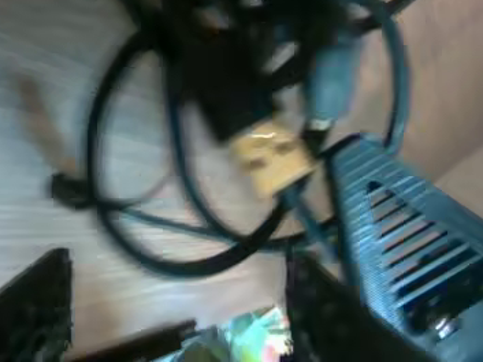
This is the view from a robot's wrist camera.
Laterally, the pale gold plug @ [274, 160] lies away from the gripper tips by 1.8 centimeters right.
